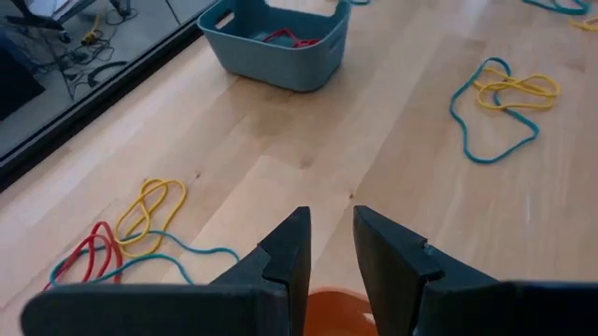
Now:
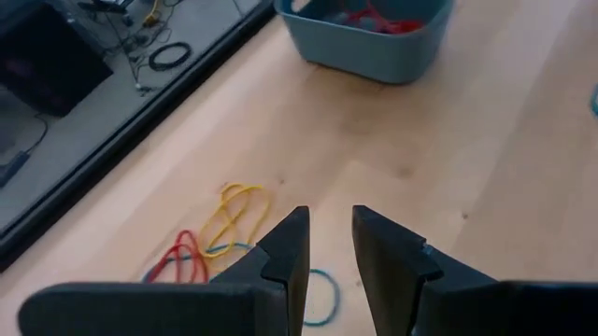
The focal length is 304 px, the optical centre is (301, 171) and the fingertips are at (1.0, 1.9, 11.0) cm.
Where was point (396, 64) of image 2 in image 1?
[302, 74]
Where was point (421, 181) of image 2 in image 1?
[319, 170]
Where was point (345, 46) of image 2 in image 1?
[256, 57]
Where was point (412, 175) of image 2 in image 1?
[311, 166]
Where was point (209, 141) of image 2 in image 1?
[133, 142]
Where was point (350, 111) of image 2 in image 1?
[265, 115]
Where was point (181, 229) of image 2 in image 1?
[98, 221]
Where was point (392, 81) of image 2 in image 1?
[301, 89]
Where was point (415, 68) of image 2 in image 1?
[318, 77]
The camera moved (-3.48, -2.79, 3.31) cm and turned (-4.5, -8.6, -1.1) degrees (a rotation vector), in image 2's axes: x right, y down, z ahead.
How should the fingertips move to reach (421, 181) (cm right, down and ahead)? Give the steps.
In image 1: (319, 170)
Lens distortion: small
Without the rotation = (319, 170) rotated by (4.5, 8.6, 1.1) degrees = (366, 147)
Disparity in x = 366 − 421 = -55 px
Pixels from centre = 366 − 301 = 65 px
Depth = (focal length × move right − pixels from centre × move ahead) / disparity = (304 × (-3.48) − 65 × 3.31) / (-55) = (-1057.92 − 215.15) / (-55) = -1273.07 / (-55) = 23.1 cm
Right of the camera = (x − centre x) × depth / focal length = (421 − 301) × 23.1 / 304 = 9.1 cm
Down from the camera = (y − centre y) × depth / focal length = (181 − 171) × 23.1 / 304 = 0.8 cm
Offset = (right, down, depth) − fingertips = (9.1, 0.8, 23.1) − (1.0, 1.9, 11.0) = (8.1, -1.1, 12.1) cm
Would closing now pinch that exact spot? no
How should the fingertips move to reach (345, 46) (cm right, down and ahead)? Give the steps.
In image 1: (256, 57)
Lens distortion: small
Without the rotation = (256, 57) rotated by (4.5, 8.6, 1.1) degrees = (304, 30)
Disparity in x = 304 − 345 = -41 px
Pixels from centre = 304 − 301 = 3 px
Depth = (focal length × move right − pixels from centre × move ahead) / disparity = (304 × (-3.48) − 3 × 3.31) / (-41) = (-1057.92 − 9.93) / (-41) = -1067.85 / (-41) = 26.0 cm
Right of the camera = (x − centre x) × depth / focal length = (345 − 301) × 26.0 / 304 = 3.8 cm
Down from the camera = (y − centre y) × depth / focal length = (46 − 171) × 26.0 / 304 = -10.7 cm
Offset = (right, down, depth) − fingertips = (3.8, -10.7, 26.0) − (1.0, 1.9, 11.0) = (2.8, -12.6, 15.0) cm
Would closing now pinch that exact spot? no
